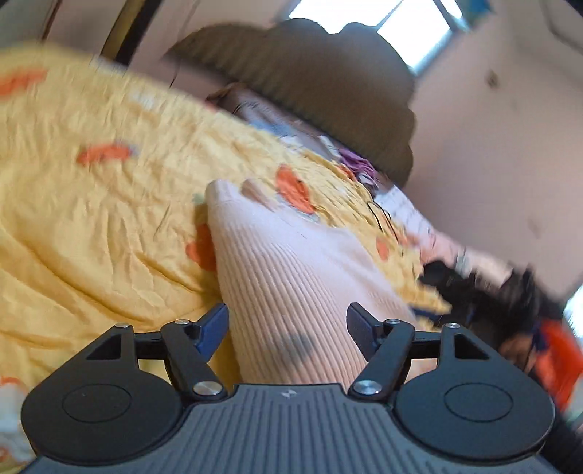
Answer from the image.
| depth at pixel x=403, y=45 | 139.6 cm |
| shallower of pixel x=219, y=364 and pixel x=296, y=46 | pixel x=219, y=364 |
| less depth (pixel x=459, y=63 vs pixel x=480, y=108) | pixel x=459, y=63 |
